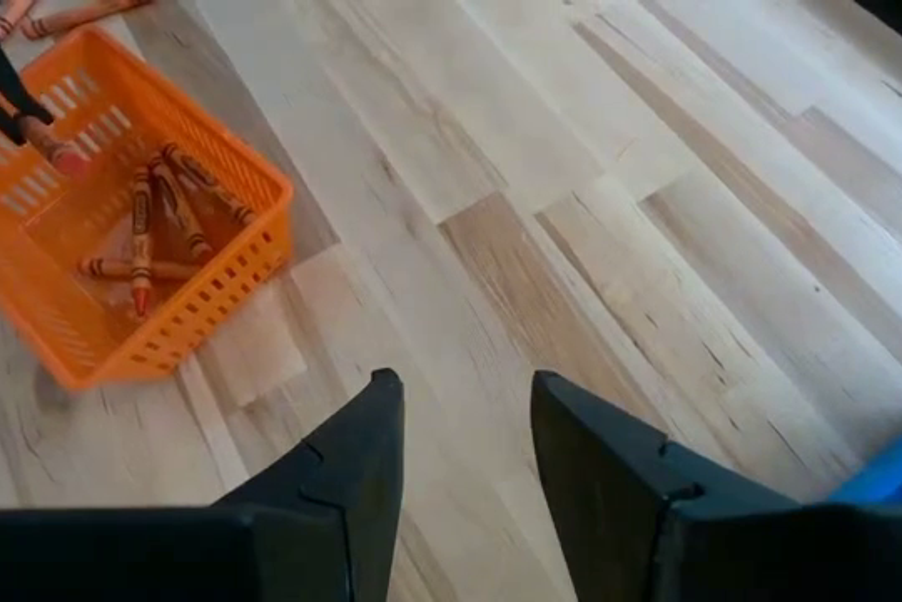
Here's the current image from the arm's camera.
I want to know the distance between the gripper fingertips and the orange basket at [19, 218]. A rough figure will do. The fingertips are 28 centimetres from the orange basket at [19, 218].
